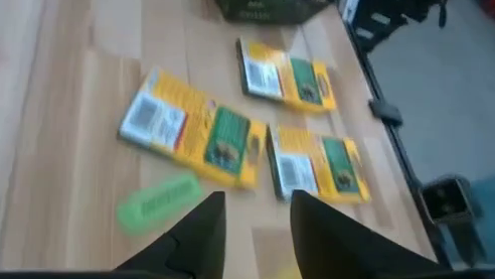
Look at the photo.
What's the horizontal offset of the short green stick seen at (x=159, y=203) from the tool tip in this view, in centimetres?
left: 6.1 centimetres
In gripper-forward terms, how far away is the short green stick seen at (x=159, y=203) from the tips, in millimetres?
106 millimetres
